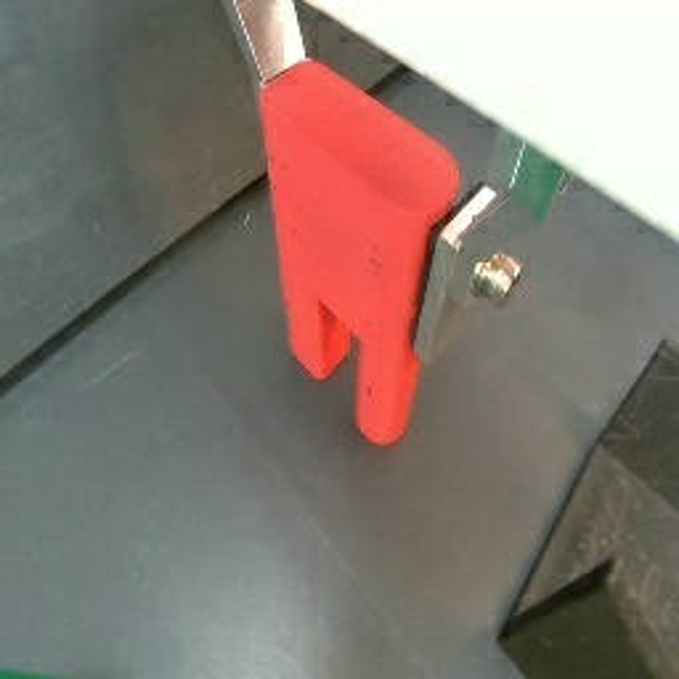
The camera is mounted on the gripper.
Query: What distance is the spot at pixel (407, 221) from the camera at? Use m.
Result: About 0.108 m.
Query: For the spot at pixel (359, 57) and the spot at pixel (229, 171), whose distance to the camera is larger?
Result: The spot at pixel (359, 57).
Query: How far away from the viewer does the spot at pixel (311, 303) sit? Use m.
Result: About 0.169 m.
